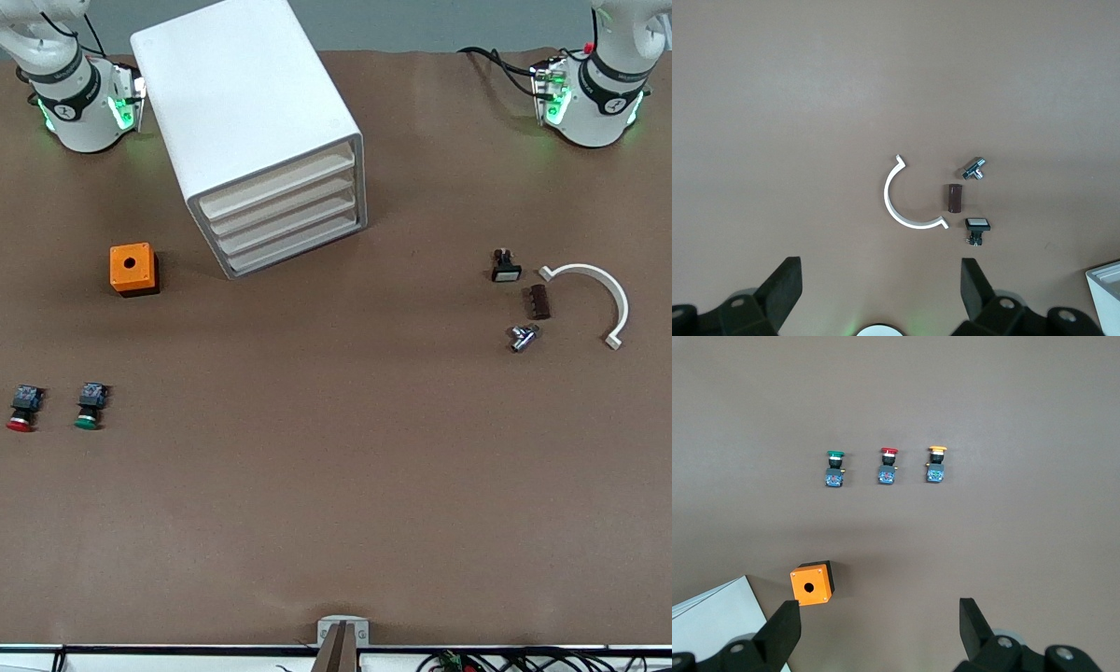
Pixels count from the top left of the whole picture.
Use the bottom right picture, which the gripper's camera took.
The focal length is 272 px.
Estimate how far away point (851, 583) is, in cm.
65.2
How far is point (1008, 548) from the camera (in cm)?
63.3
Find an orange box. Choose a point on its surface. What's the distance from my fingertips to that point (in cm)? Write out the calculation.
Where the fingertips would meet: at (879, 603), depth ~ 16.4 cm
Orange box: at (812, 583), depth ~ 58.7 cm
Ahead = object depth - fingertip depth = 58.7 - 16.4 = 42.3 cm
Right of the fingertips ~ -17.3 cm
Down from the fingertips ~ 11.1 cm
Total distance = sqrt(ahead**2 + right**2 + down**2) = sqrt(42.3**2 + (-17.3)**2 + 11.1**2) = 47.0 cm
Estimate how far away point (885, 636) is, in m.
0.664
